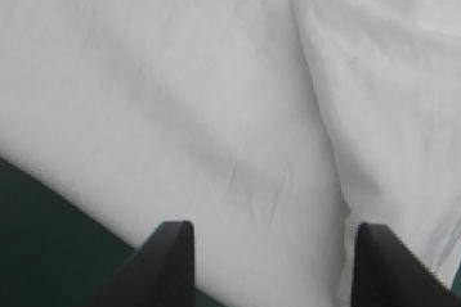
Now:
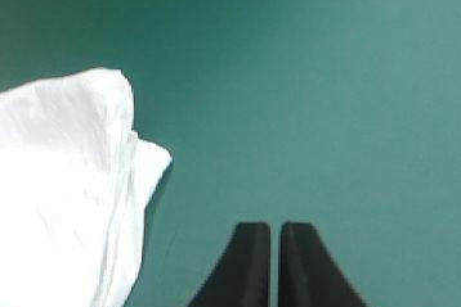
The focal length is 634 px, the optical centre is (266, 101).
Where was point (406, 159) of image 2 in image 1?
out of view
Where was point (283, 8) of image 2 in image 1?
out of view
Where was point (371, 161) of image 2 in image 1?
out of view
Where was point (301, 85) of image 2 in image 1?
out of view
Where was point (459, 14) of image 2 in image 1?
out of view
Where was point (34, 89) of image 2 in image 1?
out of view
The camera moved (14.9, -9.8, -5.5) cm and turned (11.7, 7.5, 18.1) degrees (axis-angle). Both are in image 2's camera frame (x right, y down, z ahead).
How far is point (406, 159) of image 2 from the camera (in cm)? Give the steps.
Match in image 1: out of view, so can't triangulate
Estimated depth ≈ 38.7 cm
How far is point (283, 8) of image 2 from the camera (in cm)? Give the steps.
Match in image 1: out of view, so can't triangulate
Estimated depth ≈ 43.6 cm
